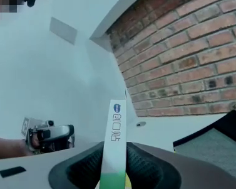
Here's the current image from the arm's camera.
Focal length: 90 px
camera to the bandage box near (116, 141) distance pls
A) 0.057 m B) 0.035 m C) 0.093 m

C) 0.093 m

Please report how much more distance separates the camera from the spot at (56, 82) than from the spot at (193, 98).
A) 0.162 m B) 0.054 m C) 0.094 m

A) 0.162 m

The spot at (169, 17) or the spot at (52, 25): which one is nearer the camera?
A) the spot at (52, 25) B) the spot at (169, 17)

B) the spot at (169, 17)

